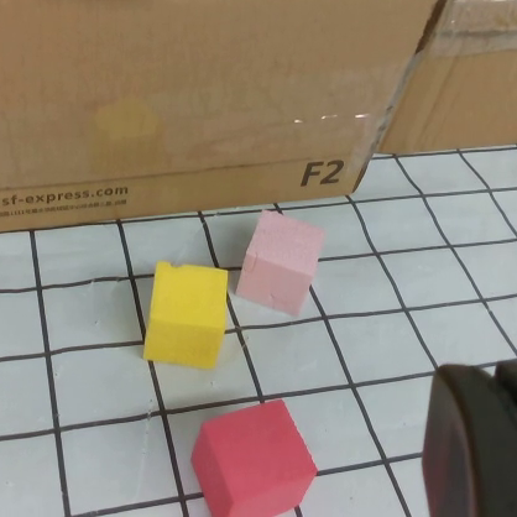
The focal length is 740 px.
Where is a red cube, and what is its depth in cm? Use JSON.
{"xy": [254, 466], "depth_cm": 31.0}
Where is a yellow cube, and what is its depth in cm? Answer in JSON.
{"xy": [188, 318], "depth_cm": 35.9}
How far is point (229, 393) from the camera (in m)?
0.376
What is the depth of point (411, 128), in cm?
50.1
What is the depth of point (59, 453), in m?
0.342
